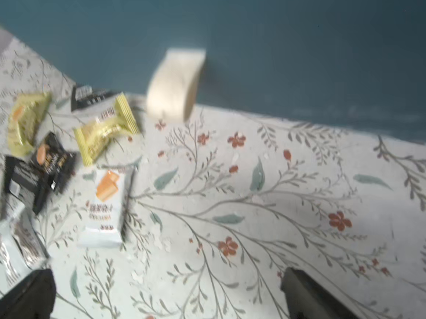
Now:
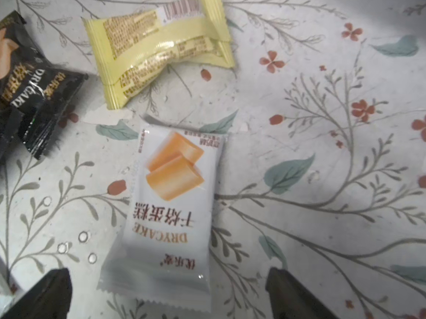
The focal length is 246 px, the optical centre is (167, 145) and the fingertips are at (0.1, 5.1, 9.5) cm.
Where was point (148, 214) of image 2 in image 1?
[95, 209]
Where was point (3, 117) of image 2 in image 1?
[41, 178]
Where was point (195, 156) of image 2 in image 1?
[116, 179]
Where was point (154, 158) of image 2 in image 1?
[99, 183]
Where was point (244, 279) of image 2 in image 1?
[142, 236]
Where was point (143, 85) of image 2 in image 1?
[98, 151]
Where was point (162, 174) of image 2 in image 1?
[102, 190]
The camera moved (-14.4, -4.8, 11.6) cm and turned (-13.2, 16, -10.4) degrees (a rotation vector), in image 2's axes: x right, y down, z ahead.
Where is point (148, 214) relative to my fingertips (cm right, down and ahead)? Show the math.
Match in image 1: (95, 209)
Lens distortion: small
Without the rotation = (95, 209) rotated by (13.2, -16, 10.4) degrees = (8, 133)
Disparity in x = 8 − 148 = -140 px
Pixels from centre = 8 − 167 = -159 px
Depth = (focal length × move right − pixels from centre × move ahead) ÷ disparity = (246 × (-14.4) − (-159) × 11.6) ÷ (-140) = (-3542.4 − (-1844.4)) ÷ (-140) = -1698 ÷ (-140) = 12.1 cm
Right of the camera ≈ -0.9 cm
Down from the camera ≈ 3.2 cm
From the fingertips = (right, down, depth) − fingertips = (-0.9, 3.2, 12.1) − (0.1, 5.1, 9.5) = (-1.0, -1.9, 2.6) cm
Between the fingers? no
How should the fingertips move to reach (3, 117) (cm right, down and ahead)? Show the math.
Match in image 1: (41, 178)
Lens distortion: small
Without the rotation = (41, 178) rotated by (13.2, -16, 10.4) degrees = (-64, 86)
Disparity in x = -64 − 3 = -67 px
Pixels from centre = -64 − 167 = -231 px
Depth = (focal length × move right − pixels from centre × move ahead) ÷ disparity = (246 × (-14.4) − (-231) × 11.6) ÷ (-67) = (-3542.4 − (-2679.6)) ÷ (-67) = -862.8 ÷ (-67) = 12.9 cm
Right of the camera = (x − centre x) × depth ÷ focal length = (3 − 167) × 12.9 ÷ 246 = -8.6 cm
Down from the camera = (y − centre y) × depth ÷ focal length = (117 − 145) × 12.9 ÷ 246 = -1.5 cm
From the fingertips = (right, down, depth) − fingertips = (-8.6, -1.5, 12.9) − (0.1, 5.1, 9.5) = (-8.7, -6.6, 3.4) cm
Between the fingers? no
